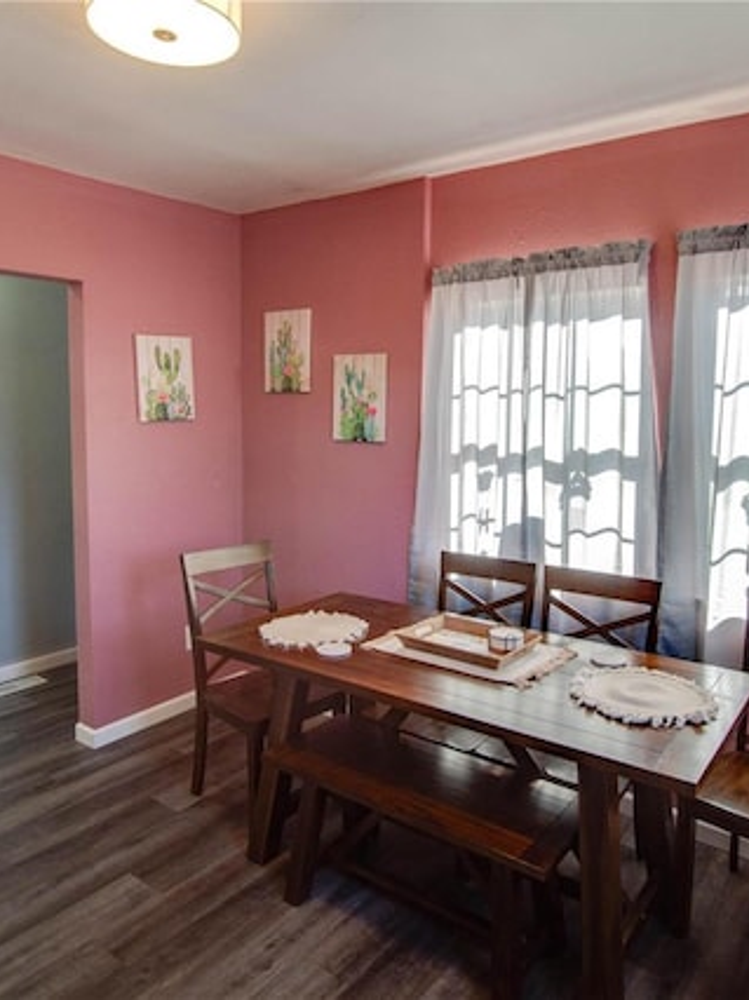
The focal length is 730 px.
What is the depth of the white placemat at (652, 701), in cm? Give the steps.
Endpoints: (570, 685), (717, 709)
Physical size ≈ 39.5 cm
Size in pixels = √((717 - 570)² + (709 - 685)²) = 149 px
Distance from the camera = focal length × physical size / size in pixels = 730 × 39.5 / 149 = 193.5 cm
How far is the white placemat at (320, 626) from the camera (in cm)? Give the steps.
Endpoints: (258, 632), (369, 624)
Physical size ≈ 38.1 cm
Size in pixels = √((369 - 258)² + (632 - 624)²) = 111 px
Distance from the camera = focal length × physical size / size in pixels = 730 × 38.1 / 111 = 250.6 cm
